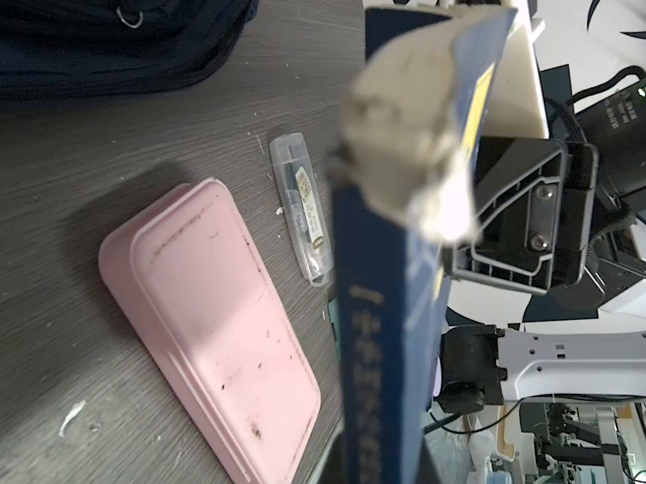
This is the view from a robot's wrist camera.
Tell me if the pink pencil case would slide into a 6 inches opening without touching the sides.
yes
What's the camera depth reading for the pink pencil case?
Roughly 9.2 inches.
